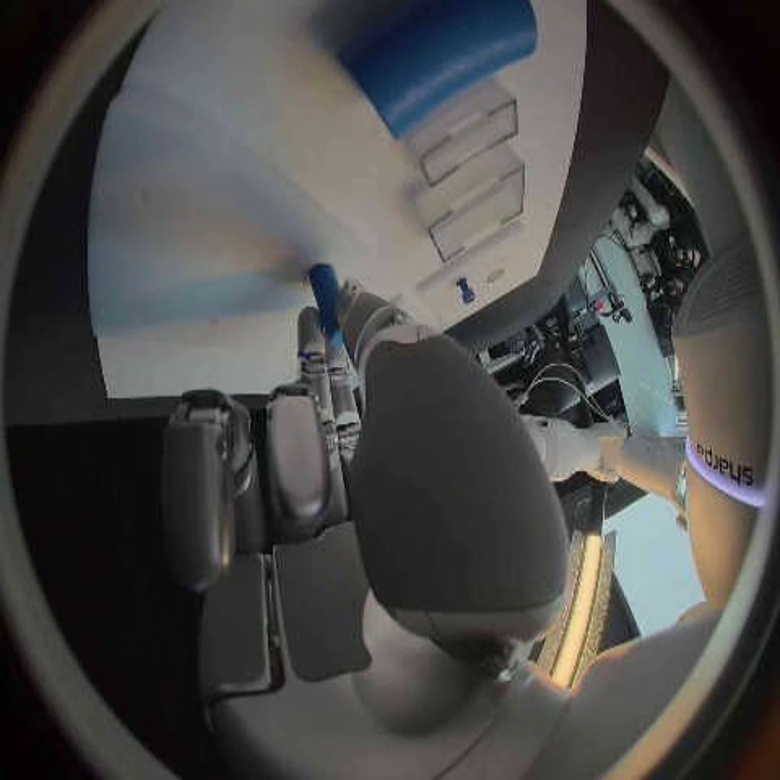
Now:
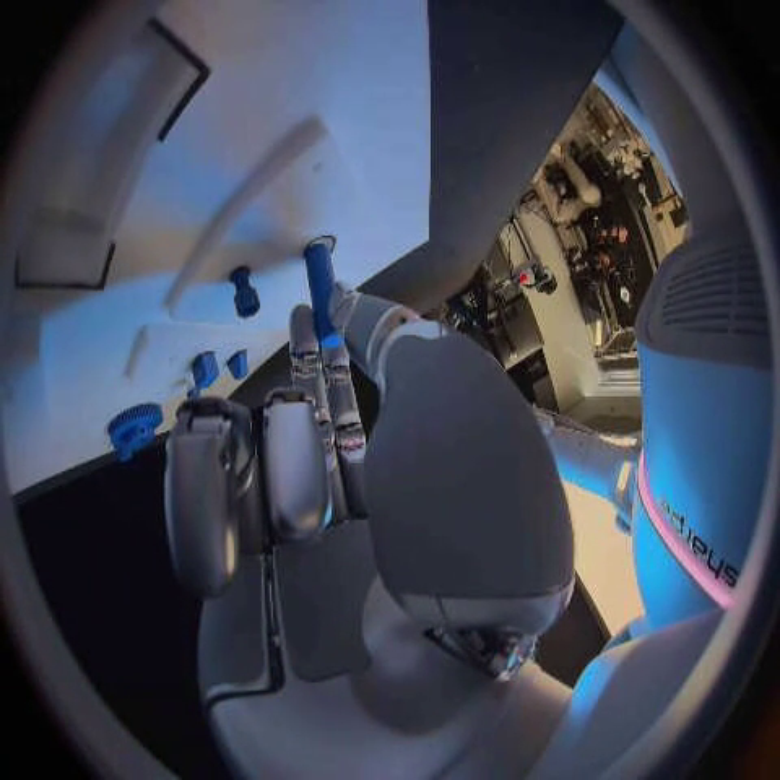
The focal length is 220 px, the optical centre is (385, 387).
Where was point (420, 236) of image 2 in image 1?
[534, 273]
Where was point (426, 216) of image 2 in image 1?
[541, 261]
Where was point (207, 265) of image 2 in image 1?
[455, 272]
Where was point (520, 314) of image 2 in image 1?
[598, 344]
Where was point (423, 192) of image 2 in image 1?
[543, 248]
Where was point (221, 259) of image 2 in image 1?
[462, 271]
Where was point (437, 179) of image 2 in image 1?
[551, 241]
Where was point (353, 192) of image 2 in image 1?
[517, 250]
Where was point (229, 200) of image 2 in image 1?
[479, 246]
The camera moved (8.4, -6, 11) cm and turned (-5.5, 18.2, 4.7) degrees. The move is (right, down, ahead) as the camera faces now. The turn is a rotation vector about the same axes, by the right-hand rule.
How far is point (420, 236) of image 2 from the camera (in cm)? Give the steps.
Match in image 1: (534, 273)
Lens distortion: too large to triangulate
Depth by eye ≈ 19.7 cm
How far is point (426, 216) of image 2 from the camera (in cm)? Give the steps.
Match in image 1: (541, 261)
Lens distortion: too large to triangulate
Depth by eye ≈ 16.9 cm
